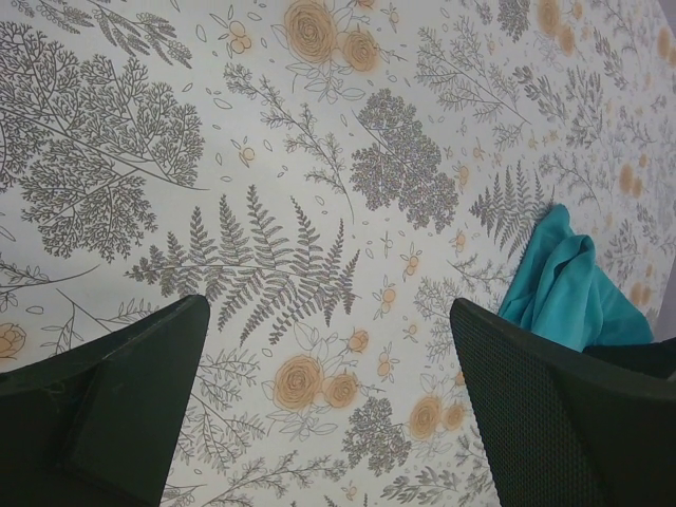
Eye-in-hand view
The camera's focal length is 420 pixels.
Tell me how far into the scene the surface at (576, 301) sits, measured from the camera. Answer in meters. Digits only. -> 0.447
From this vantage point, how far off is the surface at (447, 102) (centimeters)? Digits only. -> 34.4
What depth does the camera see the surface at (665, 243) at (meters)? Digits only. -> 0.651
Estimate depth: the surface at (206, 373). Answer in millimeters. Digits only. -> 254
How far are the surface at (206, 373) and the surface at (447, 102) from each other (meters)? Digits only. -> 0.280
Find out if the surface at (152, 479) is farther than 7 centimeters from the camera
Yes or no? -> yes
